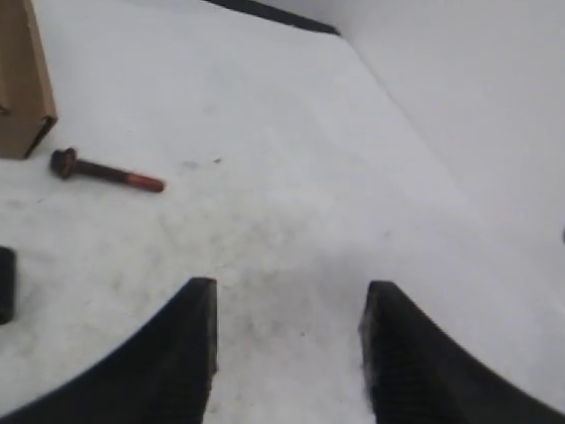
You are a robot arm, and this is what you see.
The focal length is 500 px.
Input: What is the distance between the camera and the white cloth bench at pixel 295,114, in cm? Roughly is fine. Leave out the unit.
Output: 55
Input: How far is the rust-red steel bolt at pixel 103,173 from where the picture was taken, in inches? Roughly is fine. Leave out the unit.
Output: 12
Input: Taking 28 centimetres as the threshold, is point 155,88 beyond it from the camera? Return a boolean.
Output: true
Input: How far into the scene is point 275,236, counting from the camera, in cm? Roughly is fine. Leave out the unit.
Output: 40
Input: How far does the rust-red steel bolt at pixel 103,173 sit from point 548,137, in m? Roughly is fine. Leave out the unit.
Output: 0.58
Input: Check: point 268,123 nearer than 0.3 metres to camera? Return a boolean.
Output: false
